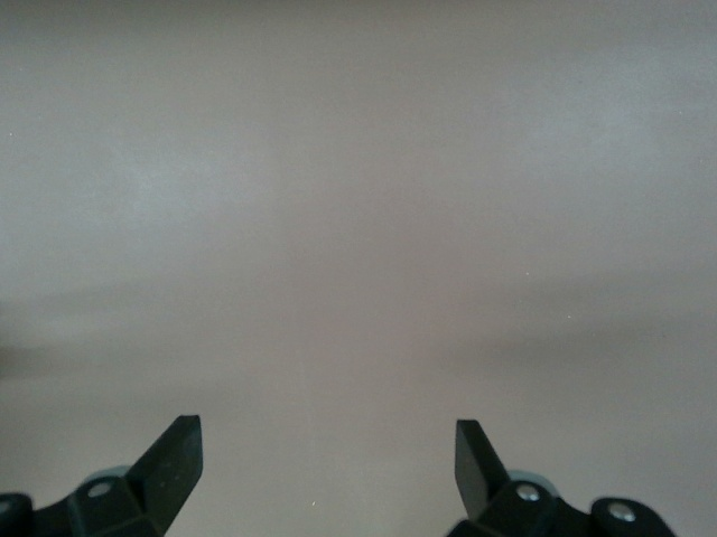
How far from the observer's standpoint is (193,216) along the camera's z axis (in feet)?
1.81

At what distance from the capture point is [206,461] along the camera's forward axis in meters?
0.60

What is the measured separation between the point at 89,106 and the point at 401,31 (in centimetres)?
39.7

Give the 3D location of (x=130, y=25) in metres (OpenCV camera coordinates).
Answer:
(-0.281, -0.299, 0.522)

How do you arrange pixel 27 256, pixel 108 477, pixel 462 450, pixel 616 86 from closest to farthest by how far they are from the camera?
pixel 108 477, pixel 462 450, pixel 616 86, pixel 27 256

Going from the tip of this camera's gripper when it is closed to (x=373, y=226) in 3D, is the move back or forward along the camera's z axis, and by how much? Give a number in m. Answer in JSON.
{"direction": "forward", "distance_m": 0.385}

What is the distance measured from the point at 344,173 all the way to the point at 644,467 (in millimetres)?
564

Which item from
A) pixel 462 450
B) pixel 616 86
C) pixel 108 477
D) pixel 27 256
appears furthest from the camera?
pixel 27 256

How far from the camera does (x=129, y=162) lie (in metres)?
0.54

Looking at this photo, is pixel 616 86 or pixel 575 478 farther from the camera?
pixel 575 478

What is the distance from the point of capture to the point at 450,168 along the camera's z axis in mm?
538

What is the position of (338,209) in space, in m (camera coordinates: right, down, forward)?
(-0.028, -0.076, 0.546)

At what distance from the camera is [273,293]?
563 mm

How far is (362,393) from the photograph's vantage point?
22.80 inches

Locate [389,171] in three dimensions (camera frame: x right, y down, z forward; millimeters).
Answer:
(35, -123, 539)

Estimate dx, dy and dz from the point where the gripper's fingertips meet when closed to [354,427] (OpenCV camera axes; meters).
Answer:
(0.002, 0.154, 0.422)

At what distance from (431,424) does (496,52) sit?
1.578 feet

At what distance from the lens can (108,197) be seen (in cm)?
55.1

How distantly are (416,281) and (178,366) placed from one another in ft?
1.10

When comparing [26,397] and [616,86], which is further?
[26,397]

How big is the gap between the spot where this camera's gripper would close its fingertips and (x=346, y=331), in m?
0.41

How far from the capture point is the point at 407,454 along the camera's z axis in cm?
59.0

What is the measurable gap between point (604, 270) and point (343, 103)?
391 mm

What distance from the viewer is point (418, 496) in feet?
1.96

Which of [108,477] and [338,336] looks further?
[338,336]

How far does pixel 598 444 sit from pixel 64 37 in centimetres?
86.3

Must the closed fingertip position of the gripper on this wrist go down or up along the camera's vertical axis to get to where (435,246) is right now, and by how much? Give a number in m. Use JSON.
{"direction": "up", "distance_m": 0.090}
